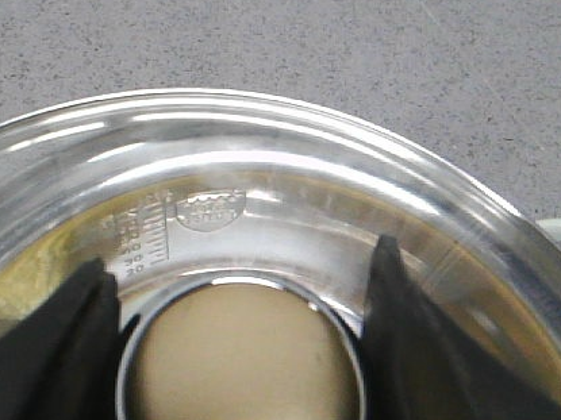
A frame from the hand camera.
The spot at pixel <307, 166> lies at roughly 6.9 in from the camera.
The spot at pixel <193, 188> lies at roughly 6.7 in from the camera.
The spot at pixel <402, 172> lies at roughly 6.9 in from the camera.
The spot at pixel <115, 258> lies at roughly 6.7 in from the camera.
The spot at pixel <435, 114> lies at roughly 17.0 in from the camera.
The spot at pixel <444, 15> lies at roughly 19.2 in from the camera.
